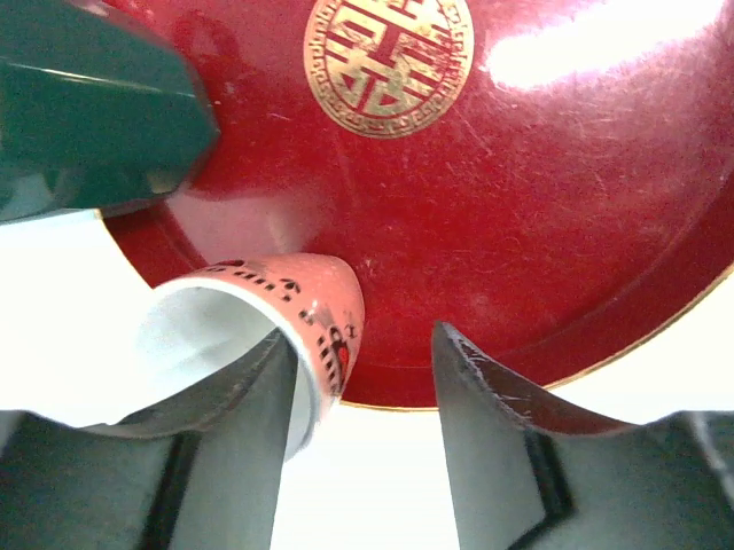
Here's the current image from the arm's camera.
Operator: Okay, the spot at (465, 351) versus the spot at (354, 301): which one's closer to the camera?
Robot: The spot at (465, 351)
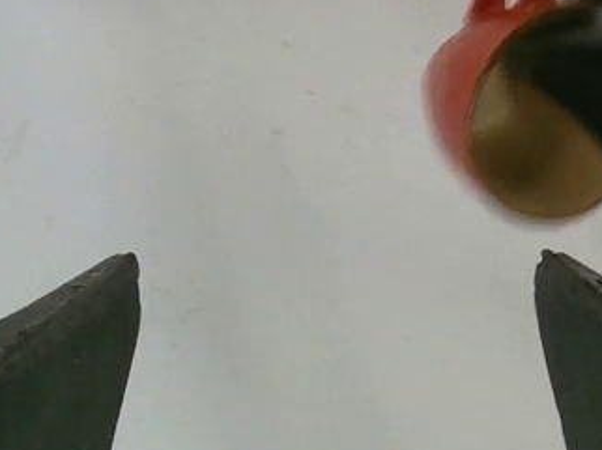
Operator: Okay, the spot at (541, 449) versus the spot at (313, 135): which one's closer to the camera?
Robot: The spot at (541, 449)
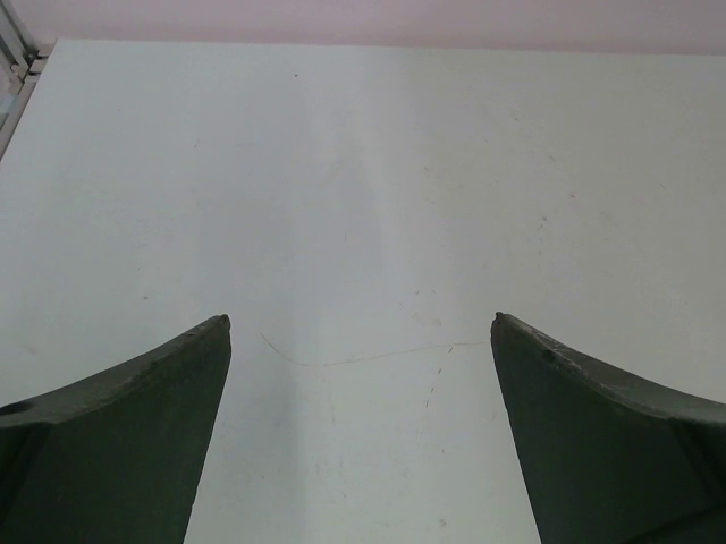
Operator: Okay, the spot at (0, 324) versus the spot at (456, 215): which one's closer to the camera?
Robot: The spot at (0, 324)
